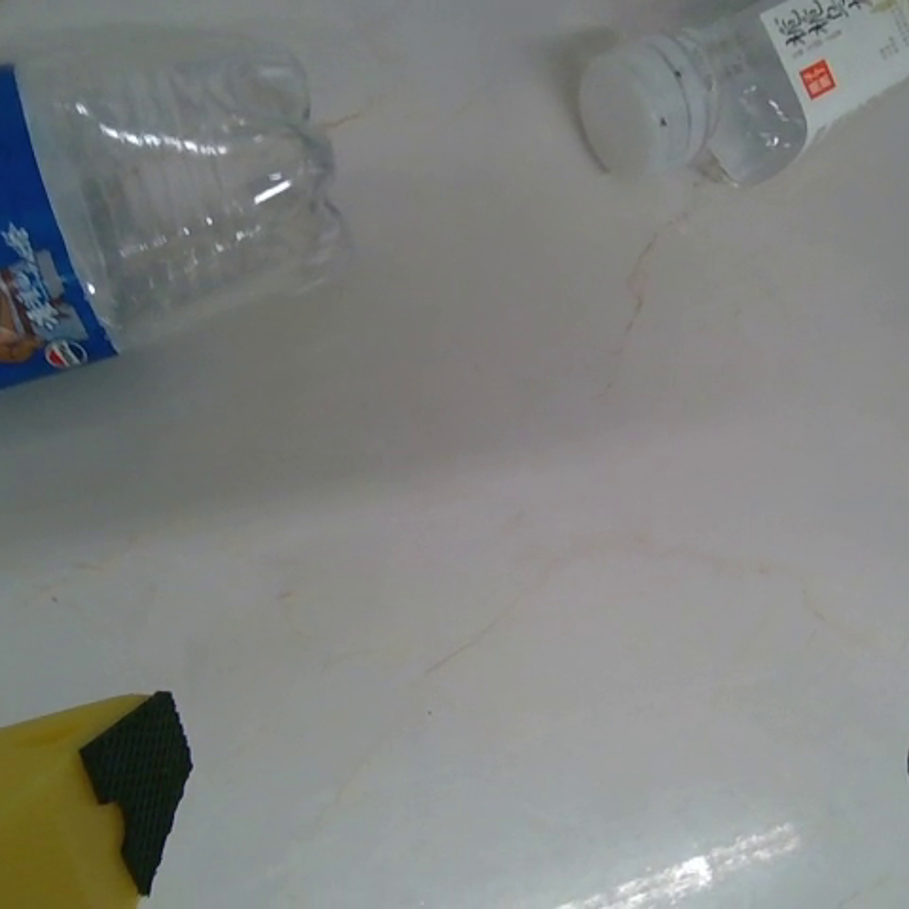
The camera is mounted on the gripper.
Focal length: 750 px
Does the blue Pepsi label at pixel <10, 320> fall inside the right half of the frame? no
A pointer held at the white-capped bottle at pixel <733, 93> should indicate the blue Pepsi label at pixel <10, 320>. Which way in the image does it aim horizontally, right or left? left
